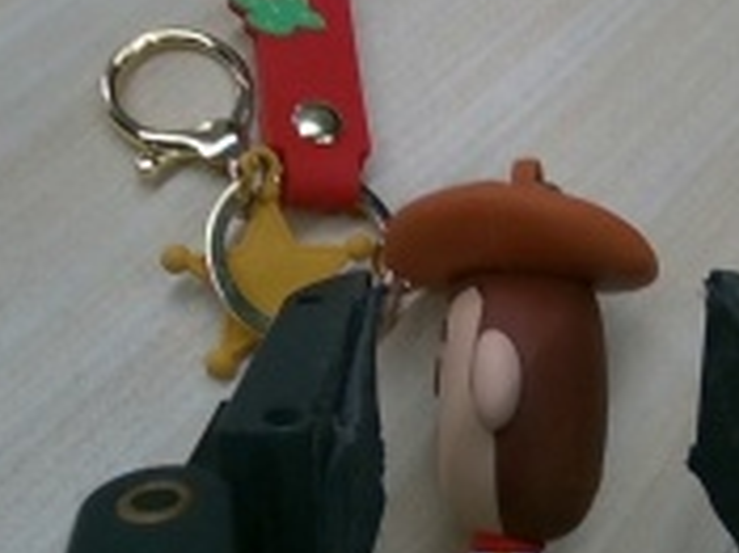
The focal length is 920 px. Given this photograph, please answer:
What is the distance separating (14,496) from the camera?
0.429 feet

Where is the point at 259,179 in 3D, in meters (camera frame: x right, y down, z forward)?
(-0.016, -0.014, 0.137)

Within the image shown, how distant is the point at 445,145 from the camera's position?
15.2 centimetres

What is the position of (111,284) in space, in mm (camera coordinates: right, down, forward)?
(-38, 1, 142)

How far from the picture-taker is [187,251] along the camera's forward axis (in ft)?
0.447

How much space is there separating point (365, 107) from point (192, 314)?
0.138ft

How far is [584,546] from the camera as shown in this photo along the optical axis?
0.131 meters

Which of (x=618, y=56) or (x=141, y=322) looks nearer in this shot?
(x=141, y=322)

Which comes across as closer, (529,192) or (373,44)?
(529,192)

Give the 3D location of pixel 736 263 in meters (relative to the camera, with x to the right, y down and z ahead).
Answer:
(0.061, -0.002, 0.147)

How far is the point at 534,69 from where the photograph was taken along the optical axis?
159 millimetres

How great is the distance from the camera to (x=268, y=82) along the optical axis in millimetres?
146

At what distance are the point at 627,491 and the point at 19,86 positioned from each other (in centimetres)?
11.5

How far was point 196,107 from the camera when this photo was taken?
15.2 centimetres

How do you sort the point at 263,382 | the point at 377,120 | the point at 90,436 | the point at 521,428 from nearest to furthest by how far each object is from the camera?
1. the point at 263,382
2. the point at 521,428
3. the point at 90,436
4. the point at 377,120

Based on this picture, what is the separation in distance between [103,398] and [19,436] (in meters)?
0.012

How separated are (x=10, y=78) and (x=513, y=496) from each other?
104 mm

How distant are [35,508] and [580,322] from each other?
0.078m

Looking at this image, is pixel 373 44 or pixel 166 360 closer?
pixel 166 360

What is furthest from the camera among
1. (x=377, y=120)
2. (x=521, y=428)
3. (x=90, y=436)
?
(x=377, y=120)

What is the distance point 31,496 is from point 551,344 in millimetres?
74

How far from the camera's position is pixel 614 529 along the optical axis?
13.2 centimetres

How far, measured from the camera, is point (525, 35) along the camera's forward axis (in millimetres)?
161
